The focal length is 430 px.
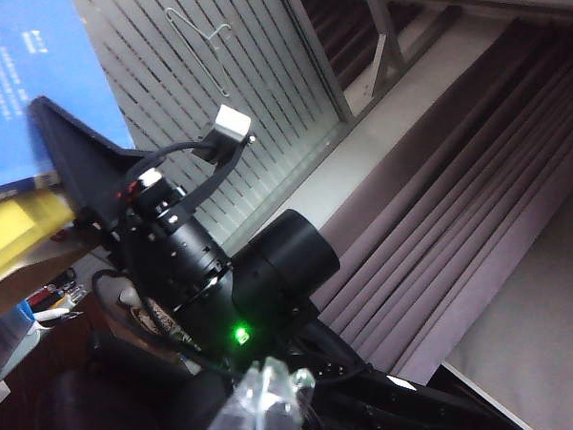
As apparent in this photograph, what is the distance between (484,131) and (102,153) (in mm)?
1489

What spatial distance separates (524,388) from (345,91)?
4.212 ft

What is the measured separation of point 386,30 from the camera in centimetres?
169.3

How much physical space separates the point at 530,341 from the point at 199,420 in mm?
1017

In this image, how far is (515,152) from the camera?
55.89 inches

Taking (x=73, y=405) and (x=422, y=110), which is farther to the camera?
(x=422, y=110)

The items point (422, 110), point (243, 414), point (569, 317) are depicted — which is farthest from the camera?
point (422, 110)

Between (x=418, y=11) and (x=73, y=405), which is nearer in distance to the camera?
(x=73, y=405)

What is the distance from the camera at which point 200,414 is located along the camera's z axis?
1.408 metres

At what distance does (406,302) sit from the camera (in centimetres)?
136.2

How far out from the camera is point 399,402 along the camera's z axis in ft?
1.140

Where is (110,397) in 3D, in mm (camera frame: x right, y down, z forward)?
(-525, 543, 1317)

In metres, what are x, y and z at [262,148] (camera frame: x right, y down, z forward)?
(-0.091, -0.254, 1.648)

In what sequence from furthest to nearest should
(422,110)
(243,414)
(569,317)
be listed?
(422,110) > (569,317) > (243,414)

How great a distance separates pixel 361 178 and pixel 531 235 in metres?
0.612

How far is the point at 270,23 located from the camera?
59.26 inches

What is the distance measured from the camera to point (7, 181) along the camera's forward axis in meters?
0.263

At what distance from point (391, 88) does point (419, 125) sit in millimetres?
273

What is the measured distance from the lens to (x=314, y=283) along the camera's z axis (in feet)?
0.992

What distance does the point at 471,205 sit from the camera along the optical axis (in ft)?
4.581

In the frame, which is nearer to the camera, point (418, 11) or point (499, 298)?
point (499, 298)

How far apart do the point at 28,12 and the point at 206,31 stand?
120.2 centimetres

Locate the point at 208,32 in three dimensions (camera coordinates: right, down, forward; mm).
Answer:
(-251, -586, 1404)
